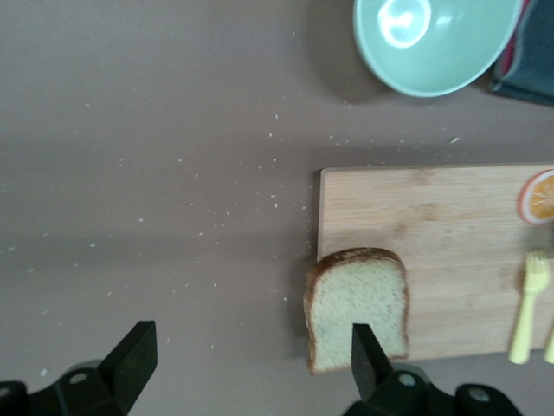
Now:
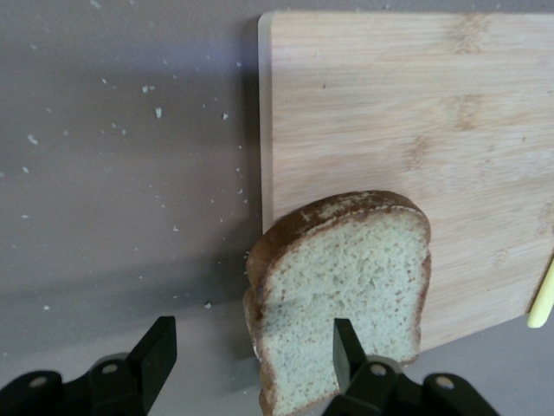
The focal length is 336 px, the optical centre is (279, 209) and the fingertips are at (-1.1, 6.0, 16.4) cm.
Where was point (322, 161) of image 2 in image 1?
[347, 231]
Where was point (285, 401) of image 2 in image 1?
[320, 360]
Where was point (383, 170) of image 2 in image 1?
[380, 238]
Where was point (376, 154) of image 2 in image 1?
[376, 230]
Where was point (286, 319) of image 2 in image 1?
[324, 308]
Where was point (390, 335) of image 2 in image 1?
[386, 334]
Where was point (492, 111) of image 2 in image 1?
[446, 211]
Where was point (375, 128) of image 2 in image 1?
[374, 218]
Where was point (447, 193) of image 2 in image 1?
[422, 254]
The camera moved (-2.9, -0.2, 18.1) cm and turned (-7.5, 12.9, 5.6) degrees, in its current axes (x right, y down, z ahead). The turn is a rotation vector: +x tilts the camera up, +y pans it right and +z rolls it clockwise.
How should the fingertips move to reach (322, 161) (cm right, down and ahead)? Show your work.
Match in image 1: (347, 231)
Lens distortion: small
Without the rotation = (347, 231) rotated by (7.5, -12.9, -5.6) degrees = (270, 184)
Disparity in x = 270 − 322 = -52 px
Pixels from centre = 270 − 279 = -9 px
Depth = (focal length × move right − pixels from centre × move ahead) ÷ disparity = (336 × (-2.9) − (-9) × 18.1) ÷ (-52) = (-974.4 − (-162.9)) ÷ (-52) = -811.5 ÷ (-52) = 15.6 cm
Right of the camera = (x − centre x) × depth ÷ focal length = (322 − 279) × 15.6 ÷ 336 = 2.0 cm
Down from the camera = (y − centre y) × depth ÷ focal length = (161 − 209) × 15.6 ÷ 336 = -2.2 cm
From the fingertips = (right, down, depth) − fingertips = (2.0, -2.2, 15.6) − (-1.1, 6.0, 16.4) = (3.1, -8.2, -0.8) cm
Would closing now pinch that exact spot? no
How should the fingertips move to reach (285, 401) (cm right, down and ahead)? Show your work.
Match in image 1: (320, 360)
Lens distortion: small
Without the rotation = (320, 360) rotated by (7.5, -12.9, -5.6) degrees = (256, 308)
Disparity in y = 308 − 401 = -93 px
Pixels from centre = 308 − 209 = 99 px
Depth = (focal length × move down − pixels from centre × move ahead) ÷ disparity = (336 × (-0.2) − 99 × 18.1) ÷ (-93) = (-67.2 − 1791.9) ÷ (-93) = -1859.1 ÷ (-93) = 20.0 cm
Right of the camera ≈ 0.4 cm
Down from the camera ≈ 11.6 cm
From the fingertips = (right, down, depth) − fingertips = (0.4, 11.6, 20.0) − (-1.1, 6.0, 16.4) = (1.5, 5.6, 3.6) cm
Would closing now pinch that exact spot? no
